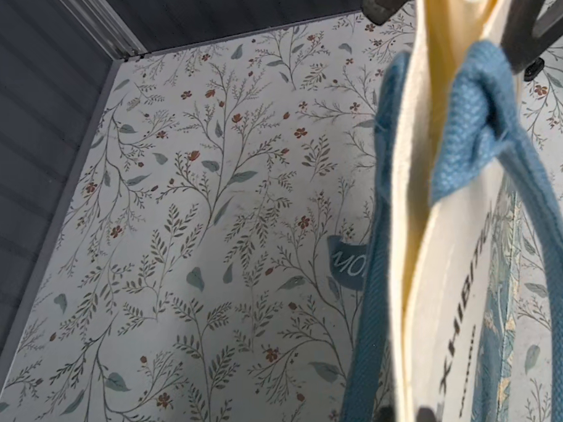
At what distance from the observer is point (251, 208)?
1.766ft

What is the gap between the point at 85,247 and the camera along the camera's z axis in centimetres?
61.2

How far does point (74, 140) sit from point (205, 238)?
319 mm

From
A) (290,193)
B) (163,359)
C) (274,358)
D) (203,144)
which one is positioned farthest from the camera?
(203,144)

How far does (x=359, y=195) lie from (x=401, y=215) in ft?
1.36

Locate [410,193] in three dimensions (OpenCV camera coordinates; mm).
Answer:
(26, -3, 80)

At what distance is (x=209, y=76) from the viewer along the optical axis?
2.257 feet

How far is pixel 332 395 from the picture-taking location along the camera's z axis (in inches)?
15.66

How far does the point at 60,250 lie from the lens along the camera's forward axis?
0.63 metres

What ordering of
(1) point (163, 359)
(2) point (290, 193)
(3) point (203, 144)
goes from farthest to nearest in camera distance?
(3) point (203, 144)
(2) point (290, 193)
(1) point (163, 359)

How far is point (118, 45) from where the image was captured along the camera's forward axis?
82.8 cm

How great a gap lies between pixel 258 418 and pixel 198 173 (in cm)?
30.3

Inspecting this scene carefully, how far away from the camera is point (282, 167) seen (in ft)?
1.80

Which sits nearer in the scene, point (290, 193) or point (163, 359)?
point (163, 359)

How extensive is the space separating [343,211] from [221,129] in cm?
23.2

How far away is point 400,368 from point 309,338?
370mm

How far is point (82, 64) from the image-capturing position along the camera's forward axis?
77.6 cm

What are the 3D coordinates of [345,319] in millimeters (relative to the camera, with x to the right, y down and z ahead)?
(66, 103, 424)

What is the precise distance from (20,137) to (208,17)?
0.32 metres

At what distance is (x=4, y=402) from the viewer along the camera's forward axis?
1.793ft

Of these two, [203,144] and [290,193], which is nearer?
[290,193]

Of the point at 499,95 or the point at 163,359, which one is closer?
the point at 499,95

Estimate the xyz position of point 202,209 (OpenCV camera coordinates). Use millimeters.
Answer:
(-89, -3, 567)
